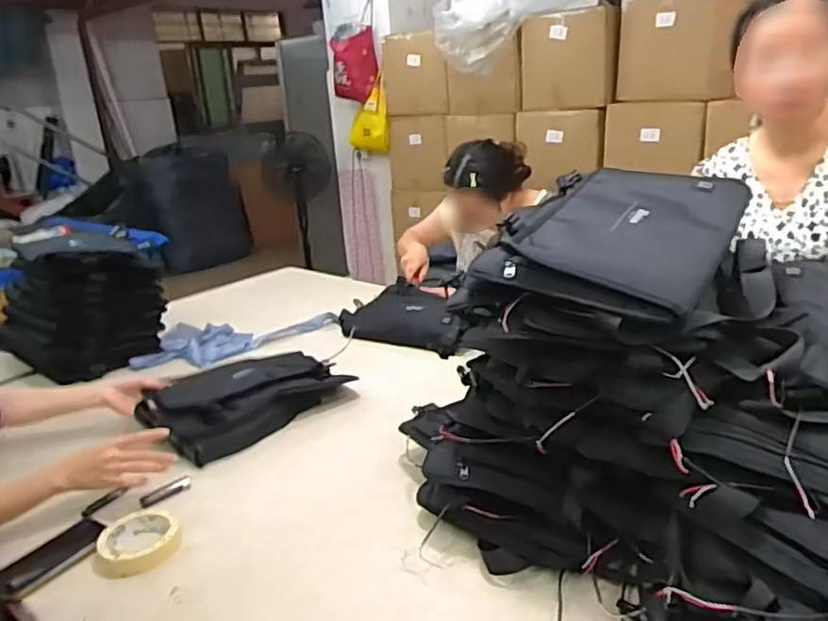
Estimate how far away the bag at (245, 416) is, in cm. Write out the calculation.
Opposite edges: (174, 450), (354, 375)
Real span ≈ 36.6 cm
Span in pixels = √((354 - 174)² + (450 - 375)²) = 195 px
Focal length ≈ 640 px
Depth = focal length · real span / span in pixels = 640 · 36.6 / 195 = 120.1 cm
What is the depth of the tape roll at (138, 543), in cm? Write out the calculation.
Opposite edges: (95, 565), (180, 525)
Real span ≈ 12.6 cm
Span in pixels = √((180 - 95)² + (565 - 525)²) = 94 px
Depth = focal length · real span / span in pixels = 640 · 12.6 / 94 = 85.8 cm
